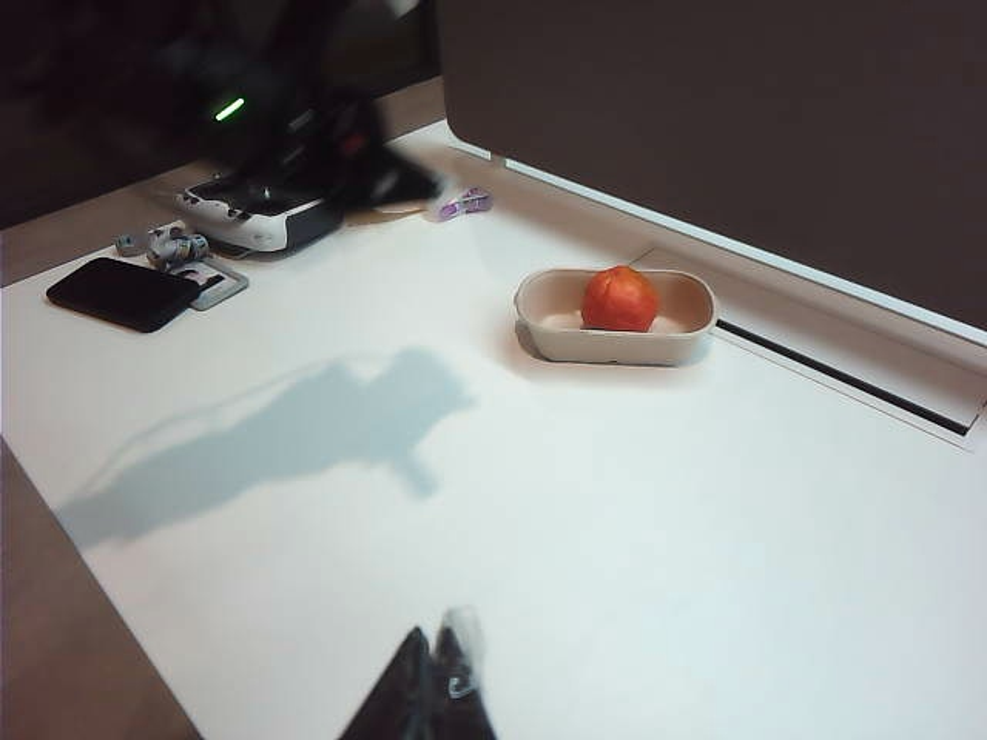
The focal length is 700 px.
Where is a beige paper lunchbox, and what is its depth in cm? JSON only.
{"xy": [538, 333], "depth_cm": 65.8}
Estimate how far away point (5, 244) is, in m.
2.398
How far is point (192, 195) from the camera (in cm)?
87.7
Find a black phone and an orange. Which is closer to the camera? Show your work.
Black phone: pixel (121, 292), depth ≈ 78.7 cm
Orange: pixel (619, 298), depth ≈ 65.4 cm
Depths: 65.4 < 78.7
Closer: orange
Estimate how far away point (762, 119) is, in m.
0.699
